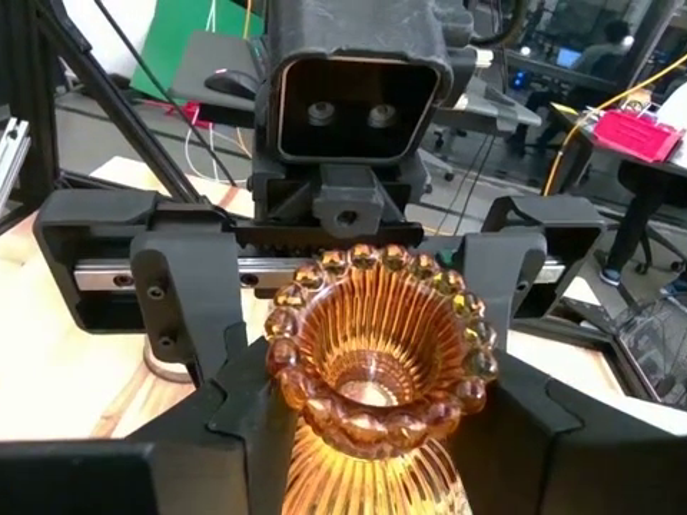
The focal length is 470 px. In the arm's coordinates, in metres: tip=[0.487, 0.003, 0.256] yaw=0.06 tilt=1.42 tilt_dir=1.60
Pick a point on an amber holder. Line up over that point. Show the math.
Amber holder: pixel (381, 334)
Going straight down, the gripper lands: below the image
Error right in the image ≈ -0.004 m
Error up in the image ≈ -0.017 m (as if seen from straight overhead; perspective puts the point's pixel above the landing spot)
Image right, in the arm's axes = (cos(yaw), sin(yaw)) = (cos(0.06), sin(0.06)) = (0.998, 0.060)
Image up, in the arm's axes = (-sin(yaw), cos(yaw)) = (-0.060, 0.998)
Move = error right × image right + error up × image up = -0.004 × (0.998, 0.060) + (-0.017) × (-0.060, 0.998) = (-0.003, -0.017) m
Goal = tip + move = (0.487, 0.003) + (-0.003, -0.017) = (0.484, -0.014) m
Length of the move = √((-0.003)² + (-0.017)²) = 0.017 m
Lined up already (within 0.02 m)? 0.017 < 0.02, so yes
